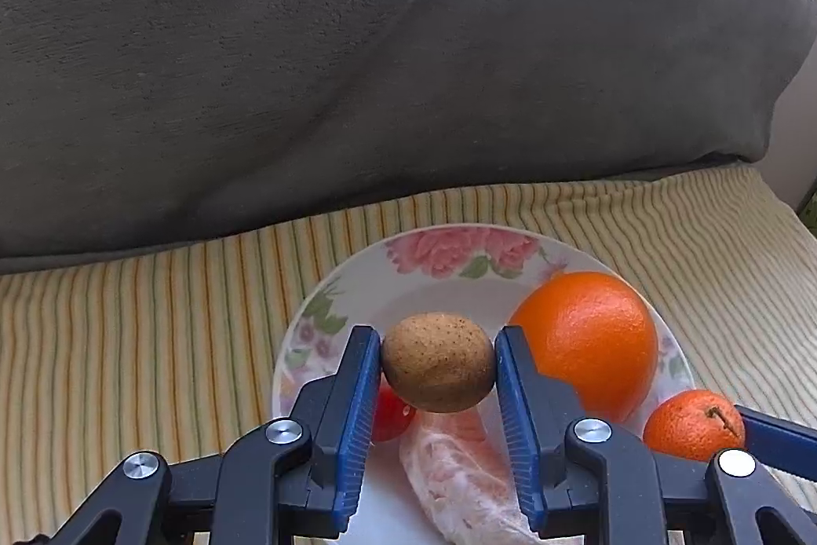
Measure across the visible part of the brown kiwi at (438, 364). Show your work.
Actual size ~ 2.6 cm
Endpoints: (438, 312), (438, 413)
Size in pixels = 413 - 312 = 101 px
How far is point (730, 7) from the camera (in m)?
0.264
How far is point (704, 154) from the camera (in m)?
0.351
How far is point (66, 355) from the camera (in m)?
0.172
